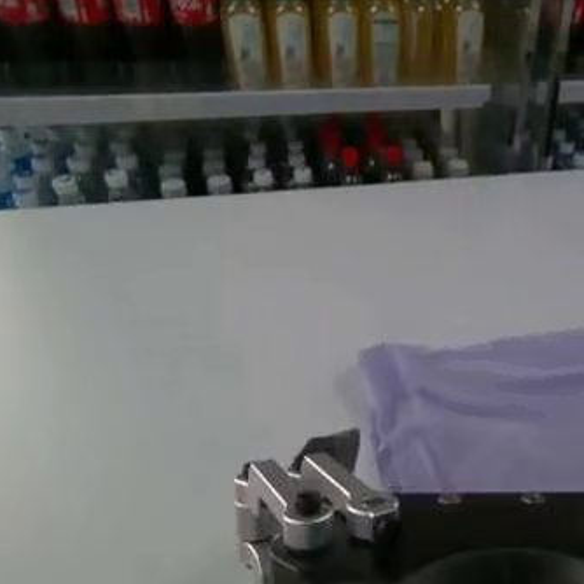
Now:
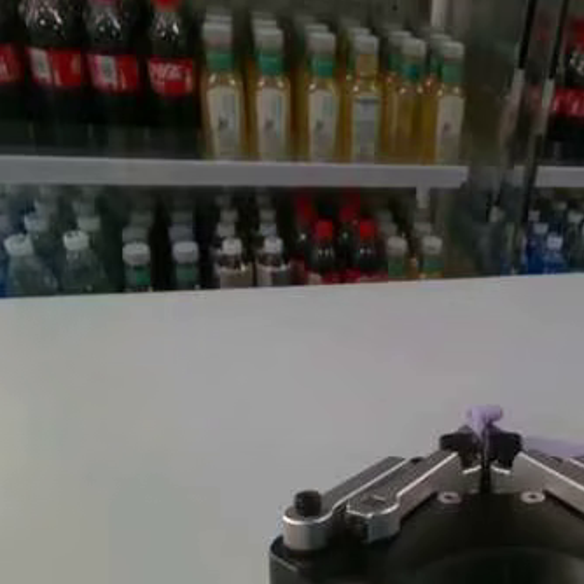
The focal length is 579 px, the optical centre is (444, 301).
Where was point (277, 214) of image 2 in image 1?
[304, 145]
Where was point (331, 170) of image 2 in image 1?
[354, 95]
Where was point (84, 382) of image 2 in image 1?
[141, 271]
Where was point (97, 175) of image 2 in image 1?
[129, 112]
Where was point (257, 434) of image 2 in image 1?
[298, 309]
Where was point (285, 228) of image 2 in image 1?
[313, 157]
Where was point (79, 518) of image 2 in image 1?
[150, 374]
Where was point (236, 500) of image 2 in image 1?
[284, 359]
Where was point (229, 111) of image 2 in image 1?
[251, 39]
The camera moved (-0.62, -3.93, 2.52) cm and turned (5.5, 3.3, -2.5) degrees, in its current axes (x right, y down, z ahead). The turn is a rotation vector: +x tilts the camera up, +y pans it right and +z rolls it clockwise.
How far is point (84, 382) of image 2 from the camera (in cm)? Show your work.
In image 1: (141, 271)
Lens distortion: small
With the camera's turn undone = (141, 271) rotated by (-5.5, -3.3, 2.5) degrees = (98, 312)
Disparity in y = 312 − 382 = -70 px
Pixels from centre = 312 − 301 = 11 px
Depth = (focal length × move down − pixels from centre × move ahead) / disparity = (579 × (-3.93) − 11 × 2.52) / (-70) = (-2275.47 − 27.72) / (-70) = -2303.19 / (-70) = 32.9 cm
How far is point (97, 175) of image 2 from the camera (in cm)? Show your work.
In image 1: (129, 112)
Lens distortion: small
With the camera's turn undone = (129, 112) rotated by (-5.5, -3.3, 2.5) degrees = (101, 152)
Disparity in y = 152 − 175 = -23 px
Pixels from centre = 152 − 301 = -149 px
Depth = (focal length × move down − pixels from centre × move ahead) / disparity = (579 × (-3.93) − (-149) × 2.52) / (-23) = (-2275.47 − (-375.48)) / (-23) = -1899.99 / (-23) = 82.6 cm
